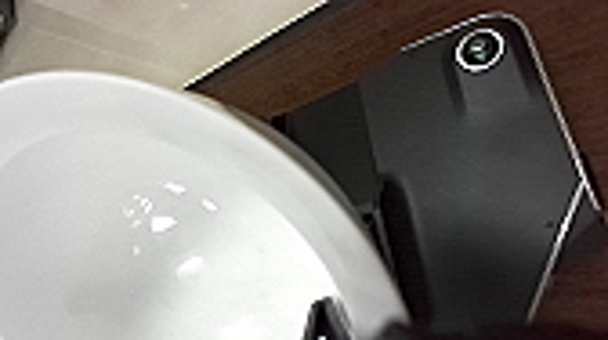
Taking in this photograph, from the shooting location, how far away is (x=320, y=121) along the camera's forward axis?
62.5cm

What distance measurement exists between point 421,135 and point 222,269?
1.231 feet

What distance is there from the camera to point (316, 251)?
0.13 meters

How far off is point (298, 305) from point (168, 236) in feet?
0.23

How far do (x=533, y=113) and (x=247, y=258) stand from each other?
391mm

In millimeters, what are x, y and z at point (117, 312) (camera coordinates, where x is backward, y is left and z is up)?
(-159, 90, -70)

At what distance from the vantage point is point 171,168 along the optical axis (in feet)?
0.47

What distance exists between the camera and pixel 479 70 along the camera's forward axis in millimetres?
424

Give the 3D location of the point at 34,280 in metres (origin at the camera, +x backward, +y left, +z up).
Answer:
(-0.152, 0.125, -0.051)

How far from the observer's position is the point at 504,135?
0.40 m

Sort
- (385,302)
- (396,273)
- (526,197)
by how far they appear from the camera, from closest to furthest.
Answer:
1. (385,302)
2. (526,197)
3. (396,273)

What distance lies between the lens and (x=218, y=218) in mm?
153

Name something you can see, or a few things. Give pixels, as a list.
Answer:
- white bowl [153, 226]

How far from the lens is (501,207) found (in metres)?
0.39

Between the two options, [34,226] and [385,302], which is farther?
[34,226]

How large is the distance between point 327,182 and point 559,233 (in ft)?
1.17

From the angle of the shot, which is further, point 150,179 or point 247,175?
point 150,179

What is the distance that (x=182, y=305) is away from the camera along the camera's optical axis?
6.26 inches
